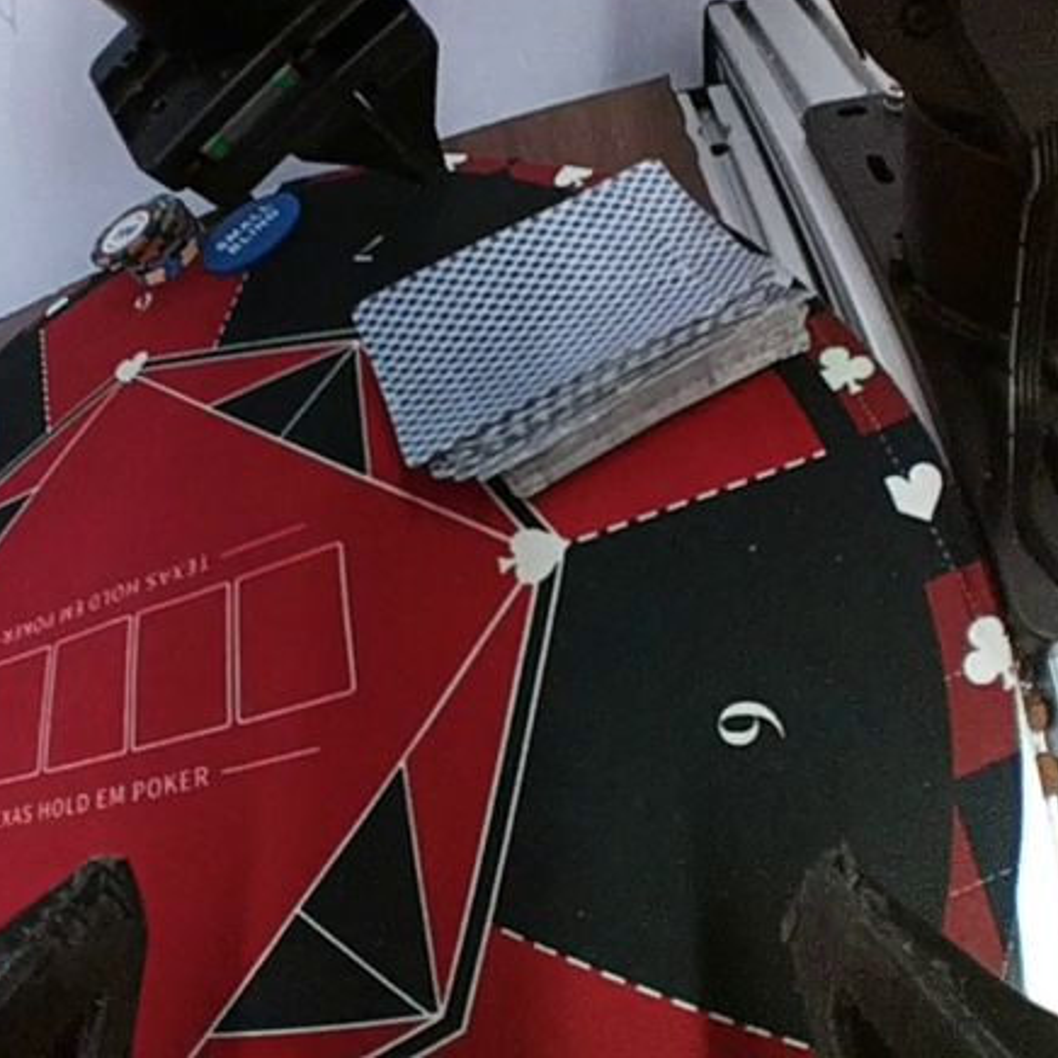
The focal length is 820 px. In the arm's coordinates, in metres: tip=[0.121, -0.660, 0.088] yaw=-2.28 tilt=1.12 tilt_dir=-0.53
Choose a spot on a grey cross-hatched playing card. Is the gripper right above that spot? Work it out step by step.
Grey cross-hatched playing card: pixel (525, 323)
Where the gripper would land: (588, 955)
Gap right in the image ≈ 0.003 m
Gap up in the image ≈ 0.147 m
Image right, in the arm's axes = (cos(yaw), sin(yaw)) = (cos(-2.28), sin(-2.28)) = (-0.651, -0.759)
Image up, in the arm's axes = (-sin(yaw), cos(yaw)) = (0.759, -0.651)
Move = gap right * image right + gap up * image up = 0.003 * (-0.651, -0.759) + 0.147 * (0.759, -0.651) = (0.110, -0.098) m
Goal = tip + move = (0.121, -0.660) + (0.110, -0.098) = (0.231, -0.758) m
Distance to move = sqrt(0.110^2 + (-0.098)^2) = 0.147 m
Lined up (within 0.02 m)? 0.147 >= 0.02, so no
